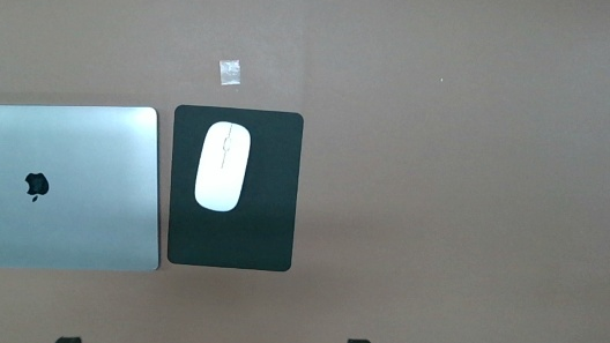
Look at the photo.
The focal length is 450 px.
Would the white mouse be too wide to fit between fingers spread 1 inch apart? True or false? -> True
As seen in the frame, should the small pale scrap be carried up or down to reach the white mouse? -> down
